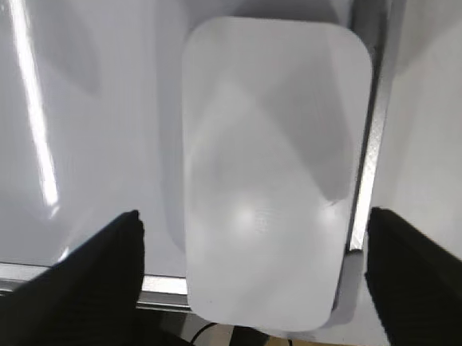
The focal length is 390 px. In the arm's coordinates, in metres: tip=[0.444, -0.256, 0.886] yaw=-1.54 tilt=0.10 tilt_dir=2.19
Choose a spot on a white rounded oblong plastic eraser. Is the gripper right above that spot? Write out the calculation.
White rounded oblong plastic eraser: at (275, 90)
Where the gripper would land: (257, 196)
Gap right in the picture ≈ 0.005 m
Gap up in the picture ≈ 0.038 m
Picture right, in the arm's axes = (cos(yaw), sin(yaw)) = (cos(-1.54), sin(-1.54)) = (0.031, -1.000)
Picture up, in the arm's axes = (-sin(yaw), cos(yaw)) = (1.000, 0.031)
Move = gap right · picture right + gap up · picture up = 0.005 · (0.031, -1.000) + 0.038 · (1.000, 0.031) = (0.038, -0.004) m
New position = tip + move = (0.444, -0.256) + (0.038, -0.004) = (0.482, -0.260) m
Distance to move = √(0.038² + (-0.004)²) = 0.038 m
Lined up (within 0.02 m)? 0.038 ≥ 0.02, so no
